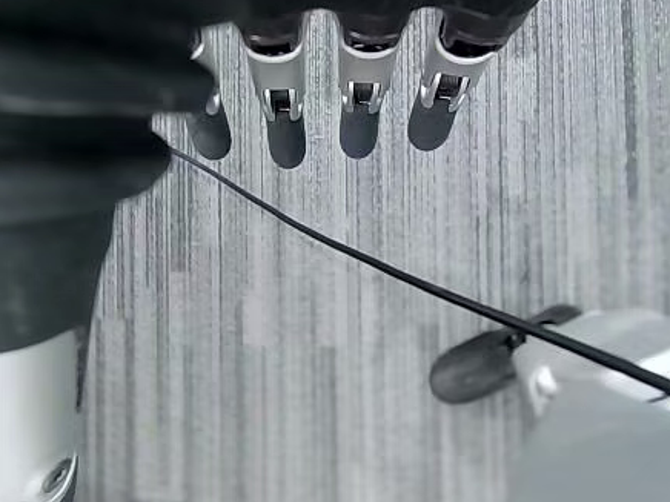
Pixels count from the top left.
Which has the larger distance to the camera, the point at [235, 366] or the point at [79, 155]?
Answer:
point at [235, 366]
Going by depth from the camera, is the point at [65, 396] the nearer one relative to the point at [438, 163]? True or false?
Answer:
True.
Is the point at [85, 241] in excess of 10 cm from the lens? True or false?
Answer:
False.
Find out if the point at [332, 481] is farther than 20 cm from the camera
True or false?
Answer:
True.
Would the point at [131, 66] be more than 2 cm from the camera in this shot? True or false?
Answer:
True.
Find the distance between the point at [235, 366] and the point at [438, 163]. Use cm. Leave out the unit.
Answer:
36.4
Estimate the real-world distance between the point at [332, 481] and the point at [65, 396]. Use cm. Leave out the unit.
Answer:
60.6
